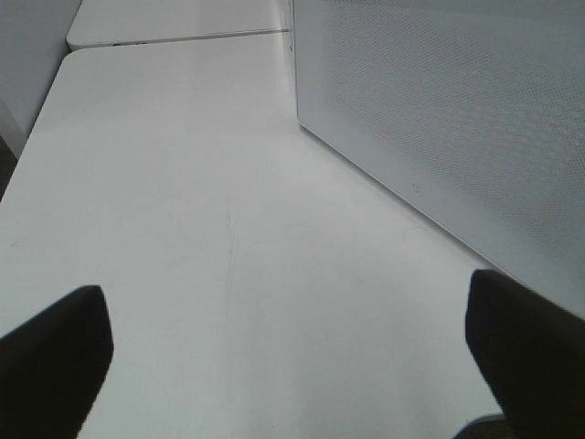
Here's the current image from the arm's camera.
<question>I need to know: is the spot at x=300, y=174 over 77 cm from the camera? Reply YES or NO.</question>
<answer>NO</answer>
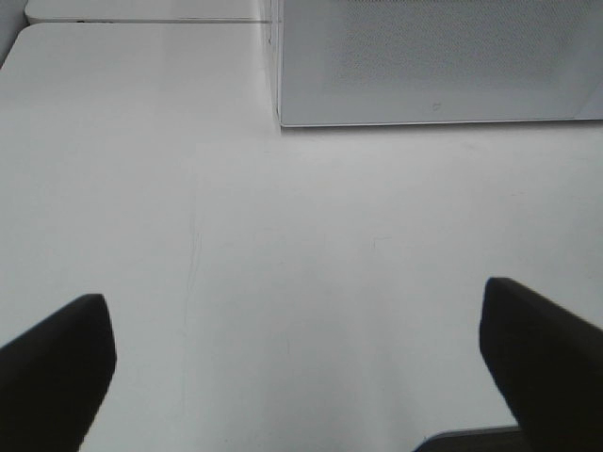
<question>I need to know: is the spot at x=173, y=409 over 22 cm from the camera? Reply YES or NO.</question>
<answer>YES</answer>
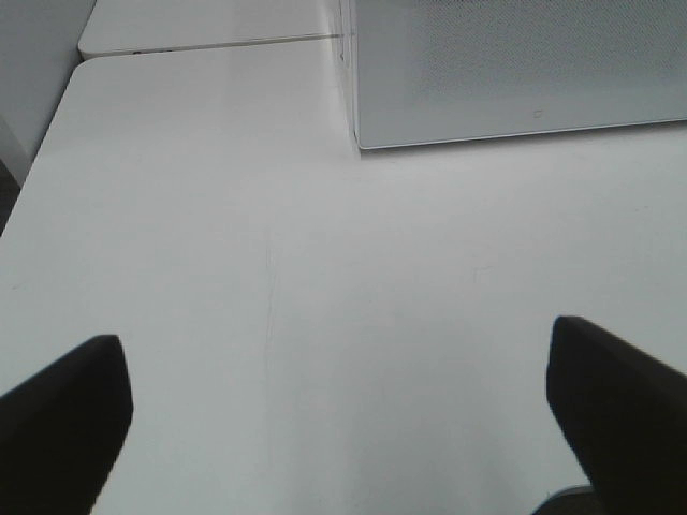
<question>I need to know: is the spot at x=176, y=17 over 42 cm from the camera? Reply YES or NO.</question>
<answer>YES</answer>
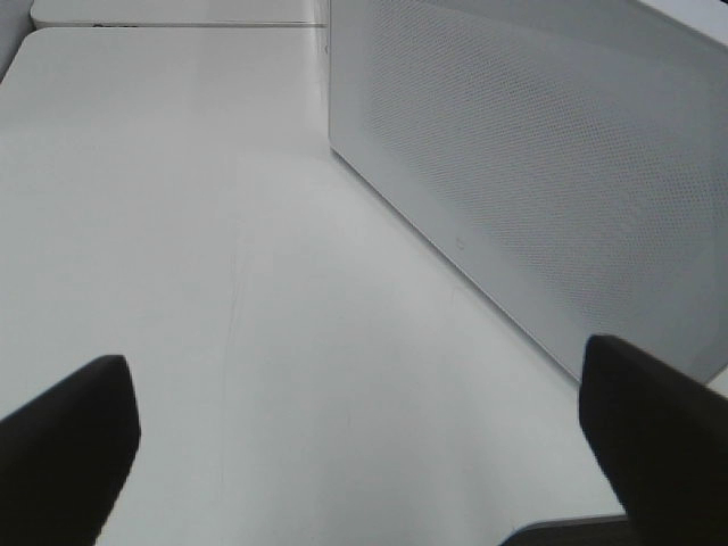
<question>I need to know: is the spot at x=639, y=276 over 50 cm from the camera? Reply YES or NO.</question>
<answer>NO</answer>
